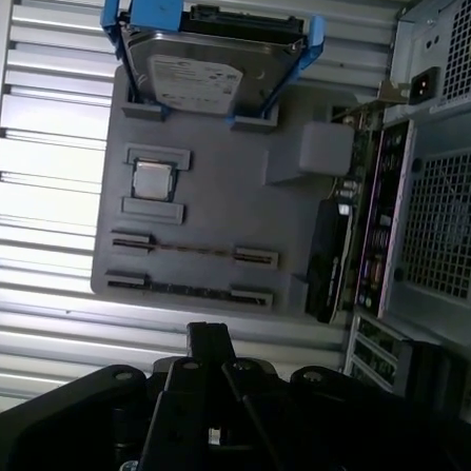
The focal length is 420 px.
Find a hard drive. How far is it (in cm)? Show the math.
Location: (209, 60)
Edge pixels: (113, 43), (300, 71)
Size in pixels = sqrt((300 - 113)**2 + (71 - 43)**2) = 189 px
Physical size ~ 11.0 cm
Depth = focal length * physical size / size in pixels = 420 * 11.0 / 189 = 24.4 cm
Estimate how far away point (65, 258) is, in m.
0.38
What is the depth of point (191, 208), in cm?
37.0
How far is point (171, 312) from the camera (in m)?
0.38
